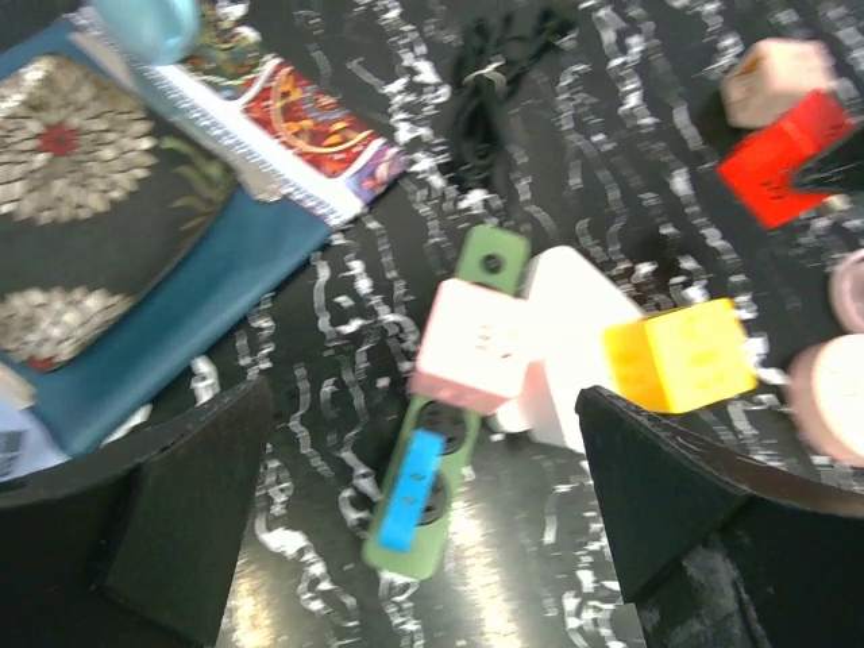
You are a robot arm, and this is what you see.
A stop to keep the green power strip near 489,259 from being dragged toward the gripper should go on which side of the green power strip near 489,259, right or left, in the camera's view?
left
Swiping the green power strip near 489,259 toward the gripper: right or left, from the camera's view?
left
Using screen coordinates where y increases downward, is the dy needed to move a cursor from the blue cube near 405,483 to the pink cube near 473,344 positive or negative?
negative
